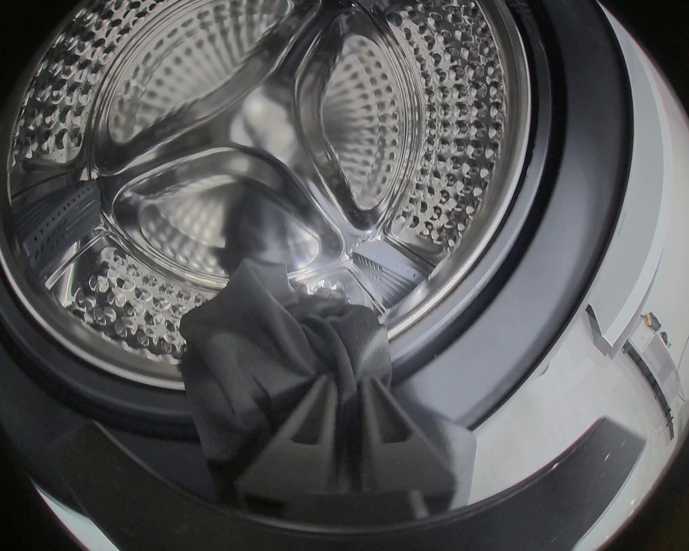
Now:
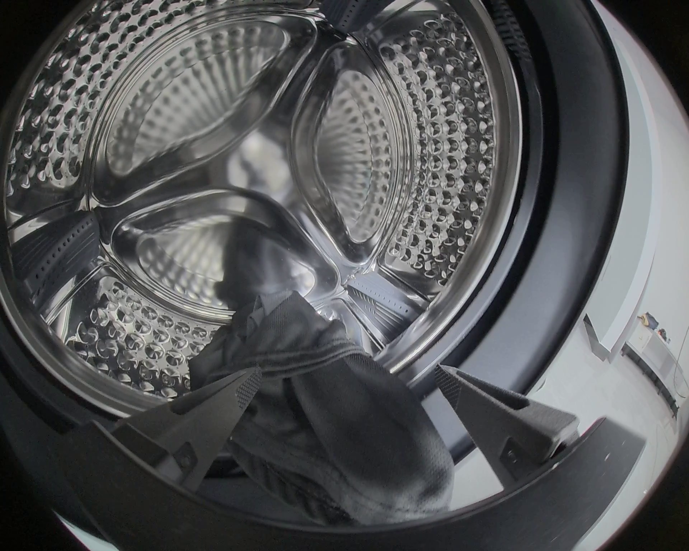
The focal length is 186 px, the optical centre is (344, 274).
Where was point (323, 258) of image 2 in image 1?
[328, 224]
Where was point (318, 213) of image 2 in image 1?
[325, 178]
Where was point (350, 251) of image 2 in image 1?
[356, 218]
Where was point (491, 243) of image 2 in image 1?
[504, 195]
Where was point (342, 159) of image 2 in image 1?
[348, 125]
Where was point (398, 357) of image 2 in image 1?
[406, 313]
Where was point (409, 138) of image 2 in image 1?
[417, 104]
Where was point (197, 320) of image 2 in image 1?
[198, 288]
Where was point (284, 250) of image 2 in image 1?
[288, 215]
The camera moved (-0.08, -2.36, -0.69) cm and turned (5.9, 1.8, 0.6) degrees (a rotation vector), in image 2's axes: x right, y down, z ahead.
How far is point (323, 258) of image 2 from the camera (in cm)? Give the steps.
In image 1: (328, 224)
Lens distortion: small
Corrected for the turn = (328, 224) rotated by (-5.9, -1.8, -0.6) degrees = (322, 244)
Shift in y = 244 − 258 = -14 px
Pixels from centre = 244 − 274 = -30 px
Depth = (focal length × move down − pixels from centre × move ahead) ÷ shift = (186 × (-2.36) − (-30) × (-0.69)) ÷ (-14) = (-438.96 − 20.7) ÷ (-14) = -459.66 ÷ (-14) = 32.8 cm
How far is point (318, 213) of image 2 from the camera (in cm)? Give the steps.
In image 1: (325, 178)
Lens distortion: too large to triangulate
Depth ≈ 27.6 cm
